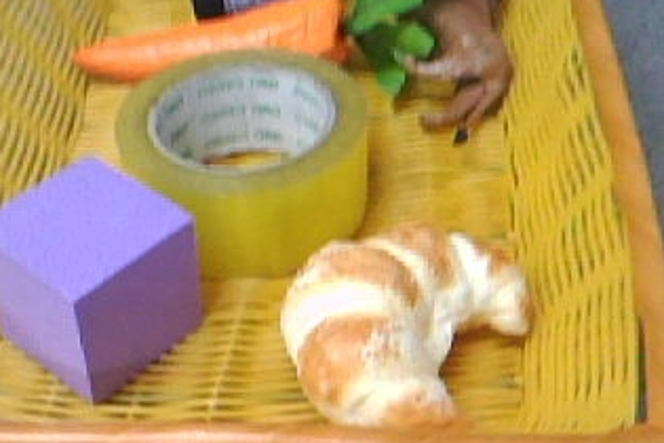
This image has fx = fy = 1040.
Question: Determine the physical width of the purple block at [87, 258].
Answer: 3 in

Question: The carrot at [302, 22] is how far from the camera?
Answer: 20 in

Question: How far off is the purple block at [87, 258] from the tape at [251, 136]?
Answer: 6 in

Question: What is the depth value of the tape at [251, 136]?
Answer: 20 in

